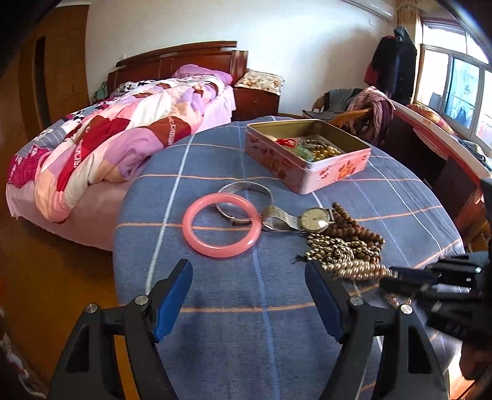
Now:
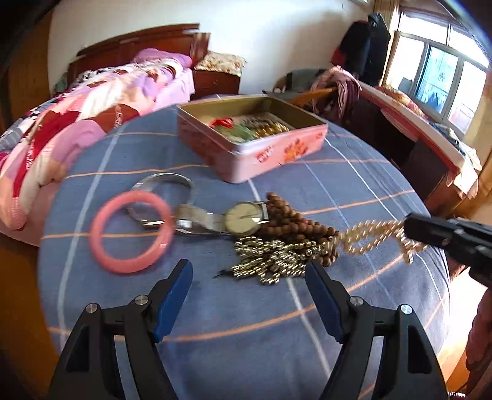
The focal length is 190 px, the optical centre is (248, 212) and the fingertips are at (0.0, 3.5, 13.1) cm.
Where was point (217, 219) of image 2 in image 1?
[295, 220]
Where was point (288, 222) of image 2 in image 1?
[347, 226]
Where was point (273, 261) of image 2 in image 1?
[337, 254]
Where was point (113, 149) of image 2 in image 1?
[186, 156]
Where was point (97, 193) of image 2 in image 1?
[179, 192]
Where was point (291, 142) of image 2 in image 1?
[344, 163]
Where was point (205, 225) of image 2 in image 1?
[287, 223]
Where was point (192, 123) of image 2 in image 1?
[264, 142]
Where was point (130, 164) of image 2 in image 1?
[207, 171]
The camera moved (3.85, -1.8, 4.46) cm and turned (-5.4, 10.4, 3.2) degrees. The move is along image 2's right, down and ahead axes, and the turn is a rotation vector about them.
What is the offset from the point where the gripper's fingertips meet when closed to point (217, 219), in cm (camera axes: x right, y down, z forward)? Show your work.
Same point in image 1: (295, 220)
Lens distortion: small
Corrected for the turn = (295, 220) rotated by (5.4, -10.4, -3.2) degrees = (259, 200)
Shift in x = 259 − 217 = 42 px
Pixels from centre = 259 − 248 = 11 px
Depth = (focal length × move right − pixels from centre × move ahead) ÷ shift = (190 × 3.85 − 11 × 4.46) ÷ 42 = (731.5 − 49.06) ÷ 42 = 682.44 ÷ 42 = 16.2 cm
Right of the camera = (x − centre x) × depth ÷ focal length = (217 − 248) × 16.2 ÷ 190 = -2.6 cm
Down from the camera = (y − centre y) × depth ÷ focal length = (219 − 212) × 16.2 ÷ 190 = 0.6 cm
From the fingertips = (right, down, depth) − fingertips = (-2.6, 0.6, 16.2) − (0.0, 3.5, 13.1) = (-2.6, -2.9, 3.1) cm
Between the fingers? no
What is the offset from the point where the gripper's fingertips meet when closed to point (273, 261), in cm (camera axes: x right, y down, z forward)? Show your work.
Same point in image 1: (337, 254)
Lens distortion: too large to triangulate
Depth ≈ 13.8 cm
Right of the camera ≈ 1.9 cm
Down from the camera ≈ 3.7 cm
From the fingertips = (right, down, depth) − fingertips = (1.9, 3.7, 13.8) − (0.0, 3.5, 13.1) = (1.9, 0.2, 0.7) cm
Between the fingers? maybe
